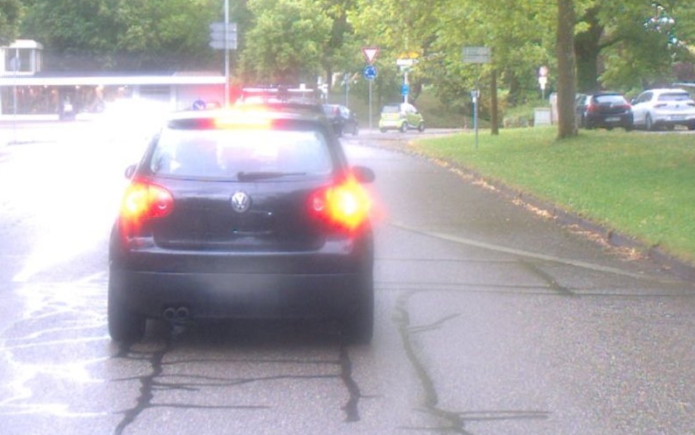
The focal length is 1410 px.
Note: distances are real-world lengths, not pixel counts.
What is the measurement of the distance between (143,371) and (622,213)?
11.2m

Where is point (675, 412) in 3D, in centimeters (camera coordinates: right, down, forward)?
(166, 94, 736)

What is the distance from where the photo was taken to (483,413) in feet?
24.0

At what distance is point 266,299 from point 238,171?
2.69ft

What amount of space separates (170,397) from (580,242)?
10.2 meters

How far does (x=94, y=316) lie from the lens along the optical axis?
10.4 meters

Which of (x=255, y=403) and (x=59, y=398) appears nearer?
(x=59, y=398)

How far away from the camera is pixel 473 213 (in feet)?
69.2

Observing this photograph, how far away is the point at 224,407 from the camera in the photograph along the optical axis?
853 centimetres

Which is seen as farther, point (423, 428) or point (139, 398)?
point (139, 398)

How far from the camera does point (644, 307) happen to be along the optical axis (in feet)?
37.5

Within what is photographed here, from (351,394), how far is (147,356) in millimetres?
1670

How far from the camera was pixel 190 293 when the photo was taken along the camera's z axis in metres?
8.49

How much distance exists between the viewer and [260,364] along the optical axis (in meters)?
8.53

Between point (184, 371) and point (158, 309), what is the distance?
1.60ft

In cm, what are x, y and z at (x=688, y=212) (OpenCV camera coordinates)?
(420, -8, 1766)

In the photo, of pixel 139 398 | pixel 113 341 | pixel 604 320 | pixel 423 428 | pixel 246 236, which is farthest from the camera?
pixel 604 320

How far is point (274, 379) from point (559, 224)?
39.6 feet

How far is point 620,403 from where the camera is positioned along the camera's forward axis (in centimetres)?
754

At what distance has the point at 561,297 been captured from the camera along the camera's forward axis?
11.9 meters

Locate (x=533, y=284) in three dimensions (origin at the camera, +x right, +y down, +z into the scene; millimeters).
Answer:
(1640, 549, 12610)

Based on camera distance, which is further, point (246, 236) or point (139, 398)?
point (246, 236)

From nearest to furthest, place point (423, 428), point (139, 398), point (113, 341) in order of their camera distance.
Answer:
point (423, 428) < point (139, 398) < point (113, 341)
